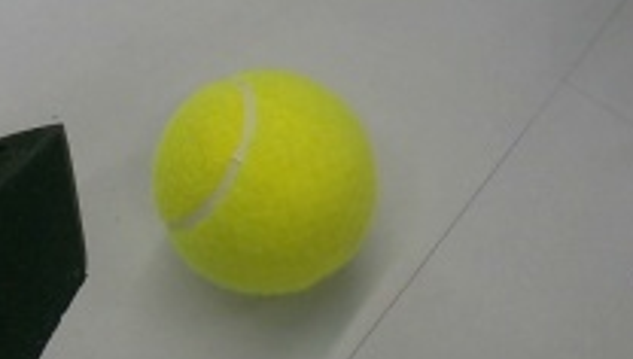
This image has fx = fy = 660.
the spot at pixel (199, 65) range from camera = 26.7 centimetres
farther one between the spot at pixel (461, 202) and the spot at pixel (515, 56) = The spot at pixel (515, 56)
camera-to-spot at pixel (71, 132) distance = 24.4 centimetres
the spot at pixel (108, 80) range from camera = 25.8 centimetres
depth of the spot at pixel (610, 302) = 22.8 centimetres
the spot at pixel (588, 104) depth (from camera) = 27.7 centimetres
